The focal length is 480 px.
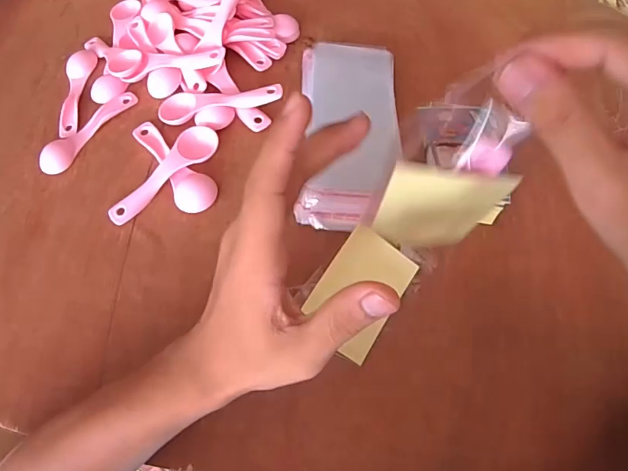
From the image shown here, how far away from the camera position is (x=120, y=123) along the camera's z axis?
0.414 meters

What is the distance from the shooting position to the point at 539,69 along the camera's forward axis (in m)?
0.139

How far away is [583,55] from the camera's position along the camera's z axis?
132 mm

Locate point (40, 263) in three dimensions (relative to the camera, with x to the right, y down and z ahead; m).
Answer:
(-0.234, 0.022, 0.355)

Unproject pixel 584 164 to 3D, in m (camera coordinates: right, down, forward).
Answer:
(0.090, -0.025, 0.139)

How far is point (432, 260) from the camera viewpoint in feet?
1.239

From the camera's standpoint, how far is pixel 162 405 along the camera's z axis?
9.24 inches

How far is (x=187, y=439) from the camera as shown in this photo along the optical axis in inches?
12.14

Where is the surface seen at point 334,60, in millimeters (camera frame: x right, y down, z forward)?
(18, -167, 430)

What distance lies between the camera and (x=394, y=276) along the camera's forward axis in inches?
14.05

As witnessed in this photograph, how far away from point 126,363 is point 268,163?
22.1cm

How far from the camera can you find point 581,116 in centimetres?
13.6

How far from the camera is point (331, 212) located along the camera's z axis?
1.192 feet

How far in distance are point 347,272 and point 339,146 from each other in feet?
0.472
